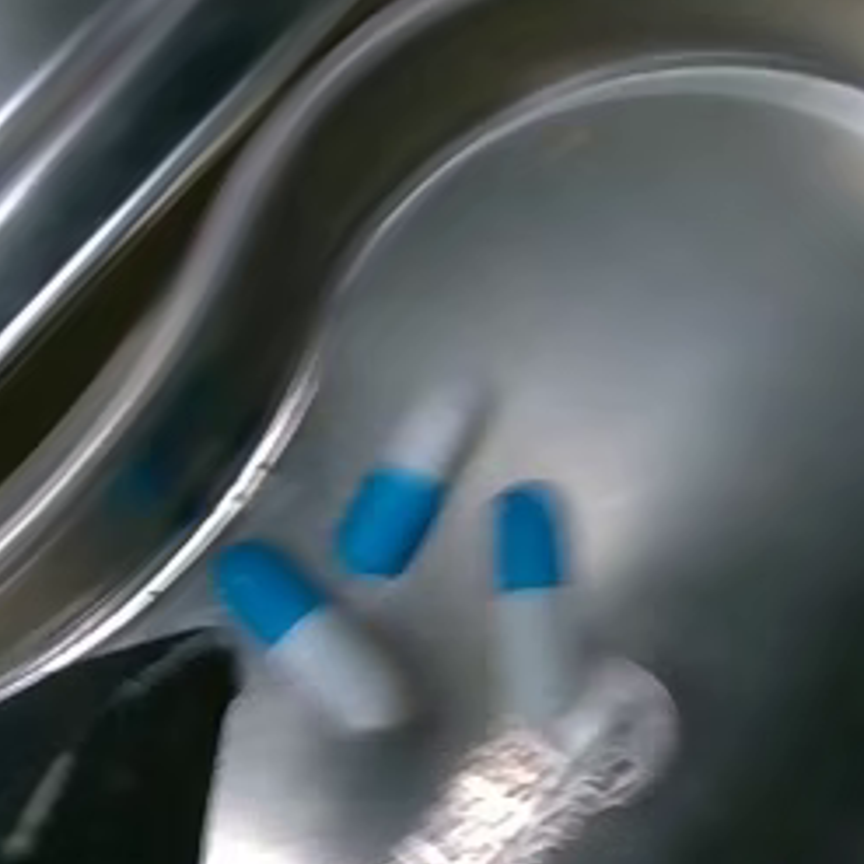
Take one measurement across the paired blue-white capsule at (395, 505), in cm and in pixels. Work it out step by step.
Actual size ≈ 2.2 cm
Edge pixels: (358, 571), (465, 383)
Size in the image = √((465 − 358)² + (571 − 383)²) = 216 px
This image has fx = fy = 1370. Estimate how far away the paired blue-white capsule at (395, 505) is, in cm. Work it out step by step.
Depth = focal length × actual size ÷ size in the image = 1370 × 2.2 ÷ 216 = 14.0 cm
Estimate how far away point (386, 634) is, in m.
0.136
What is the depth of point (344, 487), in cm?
13.6
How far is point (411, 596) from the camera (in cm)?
13.6
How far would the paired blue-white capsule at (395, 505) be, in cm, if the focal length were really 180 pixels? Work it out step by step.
Depth = focal length × actual size ÷ size in the image = 180 × 2.2 ÷ 216 = 1.8 cm
